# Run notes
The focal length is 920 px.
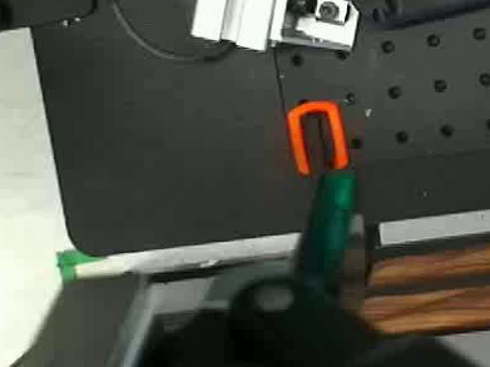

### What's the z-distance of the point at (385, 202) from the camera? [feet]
1.8 feet

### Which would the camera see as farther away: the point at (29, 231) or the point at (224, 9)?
the point at (29, 231)

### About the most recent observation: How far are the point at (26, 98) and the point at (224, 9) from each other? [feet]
3.0 feet

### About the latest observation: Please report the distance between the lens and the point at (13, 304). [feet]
4.7 feet

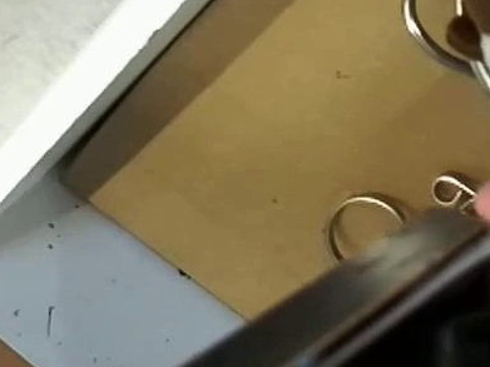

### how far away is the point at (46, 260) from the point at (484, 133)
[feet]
0.6 feet

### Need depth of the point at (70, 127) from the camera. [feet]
0.9 feet

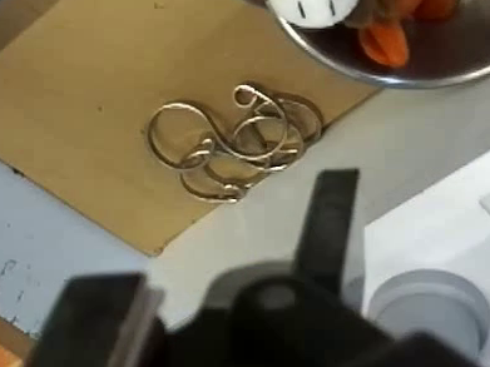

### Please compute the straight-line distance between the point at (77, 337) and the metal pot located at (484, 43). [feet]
0.9 feet

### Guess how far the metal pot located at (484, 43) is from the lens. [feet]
1.2 feet

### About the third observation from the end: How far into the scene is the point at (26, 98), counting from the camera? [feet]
4.5 feet

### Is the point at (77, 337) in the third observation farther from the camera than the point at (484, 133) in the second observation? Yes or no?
no

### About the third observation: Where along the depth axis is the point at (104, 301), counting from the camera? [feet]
0.4 feet

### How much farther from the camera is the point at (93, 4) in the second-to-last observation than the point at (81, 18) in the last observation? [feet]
1.9 feet

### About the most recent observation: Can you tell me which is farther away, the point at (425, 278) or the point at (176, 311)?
the point at (176, 311)

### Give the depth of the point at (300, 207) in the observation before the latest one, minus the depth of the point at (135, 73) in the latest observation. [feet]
-0.3 feet

